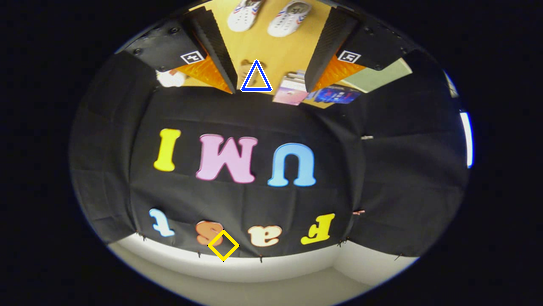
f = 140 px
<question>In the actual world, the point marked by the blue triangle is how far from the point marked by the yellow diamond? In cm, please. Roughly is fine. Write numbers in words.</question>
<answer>one hundred twenty-three centimetres</answer>
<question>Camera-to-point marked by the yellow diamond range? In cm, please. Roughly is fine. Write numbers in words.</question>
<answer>seventy-two centimetres</answer>
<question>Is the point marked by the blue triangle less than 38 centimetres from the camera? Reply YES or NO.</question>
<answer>NO</answer>
